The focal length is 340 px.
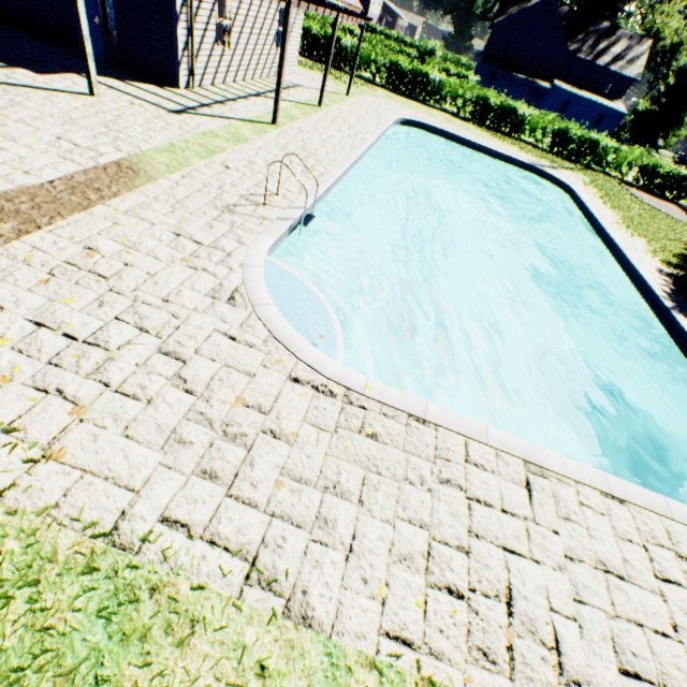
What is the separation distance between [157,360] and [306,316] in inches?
84.4

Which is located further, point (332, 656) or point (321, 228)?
point (321, 228)

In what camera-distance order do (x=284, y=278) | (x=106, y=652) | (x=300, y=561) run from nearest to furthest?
(x=106, y=652), (x=300, y=561), (x=284, y=278)

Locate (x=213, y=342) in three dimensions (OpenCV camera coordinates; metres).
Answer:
(-1.62, -0.01, 4.27)

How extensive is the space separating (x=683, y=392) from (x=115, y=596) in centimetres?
1125

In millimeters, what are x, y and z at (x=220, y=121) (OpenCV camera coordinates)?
(-3581, -6458, 10008)

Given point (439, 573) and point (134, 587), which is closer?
point (134, 587)

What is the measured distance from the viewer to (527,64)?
4844 centimetres

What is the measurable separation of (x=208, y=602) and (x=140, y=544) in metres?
0.70

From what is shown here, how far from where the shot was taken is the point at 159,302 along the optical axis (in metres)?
4.50

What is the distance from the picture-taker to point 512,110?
23594mm

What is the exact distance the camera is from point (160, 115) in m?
9.07

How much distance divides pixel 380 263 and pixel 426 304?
228 cm

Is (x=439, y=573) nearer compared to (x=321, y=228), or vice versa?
(x=439, y=573)

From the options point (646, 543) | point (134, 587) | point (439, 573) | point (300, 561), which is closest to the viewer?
point (134, 587)

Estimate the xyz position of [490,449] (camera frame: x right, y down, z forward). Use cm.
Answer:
(184, 133, 431)

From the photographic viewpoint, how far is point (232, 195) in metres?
7.07

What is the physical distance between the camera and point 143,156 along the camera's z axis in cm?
722

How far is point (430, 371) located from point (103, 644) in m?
5.92

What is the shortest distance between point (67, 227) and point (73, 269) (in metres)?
1.06

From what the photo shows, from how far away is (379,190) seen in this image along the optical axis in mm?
17766

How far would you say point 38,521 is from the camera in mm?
2623

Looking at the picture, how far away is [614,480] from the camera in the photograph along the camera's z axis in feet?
14.6
